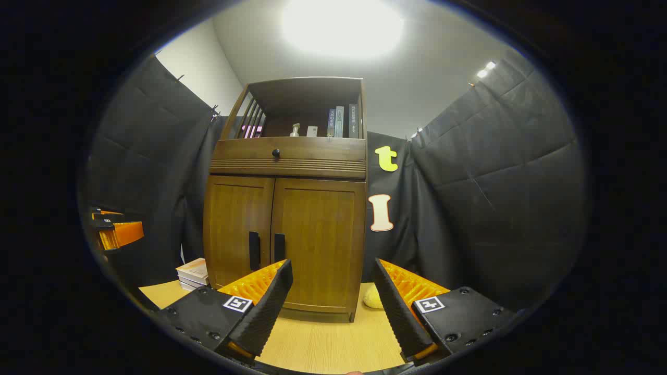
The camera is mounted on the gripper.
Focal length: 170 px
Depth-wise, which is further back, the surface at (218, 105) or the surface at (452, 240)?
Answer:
surface at (218, 105)
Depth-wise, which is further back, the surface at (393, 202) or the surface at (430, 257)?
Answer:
surface at (393, 202)
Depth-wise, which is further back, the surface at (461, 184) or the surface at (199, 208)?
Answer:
surface at (199, 208)
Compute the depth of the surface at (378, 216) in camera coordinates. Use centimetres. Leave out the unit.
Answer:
122.7
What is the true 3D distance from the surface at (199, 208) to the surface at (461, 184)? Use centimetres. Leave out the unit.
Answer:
166.2
